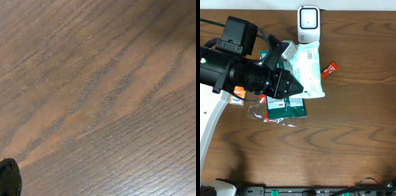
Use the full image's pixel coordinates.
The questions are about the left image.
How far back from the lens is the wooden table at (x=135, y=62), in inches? Judging by eye, the wooden table at (x=135, y=62) is 8.8 inches from the camera.
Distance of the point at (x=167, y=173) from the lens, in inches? The camera is separated from the point at (x=167, y=173) by 8.3 inches.
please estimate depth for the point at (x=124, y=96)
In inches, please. The point at (x=124, y=96) sits 8.9 inches from the camera.
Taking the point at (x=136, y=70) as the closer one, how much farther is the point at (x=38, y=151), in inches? Along the optical axis, the point at (x=38, y=151) is offset behind the point at (x=136, y=70) by 1.3 inches.
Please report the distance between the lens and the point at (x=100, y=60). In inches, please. The depth of the point at (x=100, y=60) is 9.3 inches.
